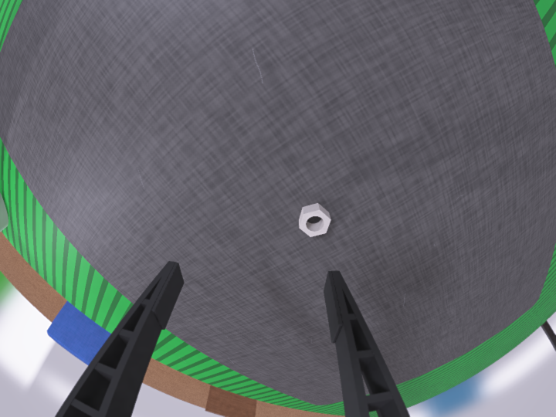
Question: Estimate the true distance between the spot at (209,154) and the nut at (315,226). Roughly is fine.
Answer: 7 cm

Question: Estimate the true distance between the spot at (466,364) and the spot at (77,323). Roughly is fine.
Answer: 145 cm

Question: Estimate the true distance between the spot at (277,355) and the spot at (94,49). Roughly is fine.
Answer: 31 cm

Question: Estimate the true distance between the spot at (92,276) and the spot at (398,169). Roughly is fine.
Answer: 29 cm

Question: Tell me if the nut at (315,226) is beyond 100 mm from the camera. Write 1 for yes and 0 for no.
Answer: 1

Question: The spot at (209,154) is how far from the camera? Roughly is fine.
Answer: 12 cm

